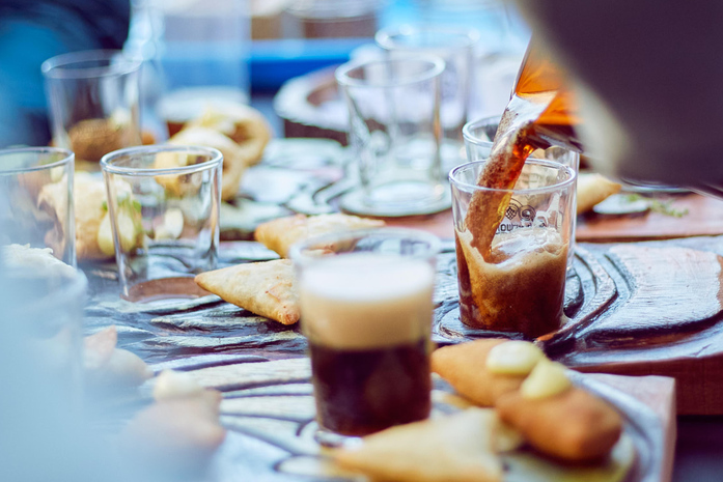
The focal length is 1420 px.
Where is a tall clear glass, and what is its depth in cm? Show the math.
Location: (395, 132)
Endpoints: (389, 59), (401, 210)
Size in the image = √((401 - 389)² + (210 - 59)²) = 151 px
Actual size ≈ 9.9 cm
Depth = focal length · actual size / size in the image = 1420 · 9.9 / 151 = 93.1 cm
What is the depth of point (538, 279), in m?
0.710
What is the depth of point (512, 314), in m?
0.714
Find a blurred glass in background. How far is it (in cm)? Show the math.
Location: (93, 103)
Endpoints: (87, 51), (99, 169)
Size in the image = √((99 - 87)² + (169 - 51)²) = 119 px
Actual size ≈ 8.2 cm
Depth = focal length · actual size / size in the image = 1420 · 8.2 / 119 = 97.8 cm
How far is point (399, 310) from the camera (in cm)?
61.6
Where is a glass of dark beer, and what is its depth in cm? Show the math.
Location: (367, 328)
Endpoints: (367, 230), (367, 433)
Size in the image = 433 - 230 = 203 px
Actual size ≈ 8.9 cm
Depth = focal length · actual size / size in the image = 1420 · 8.9 / 203 = 62.3 cm
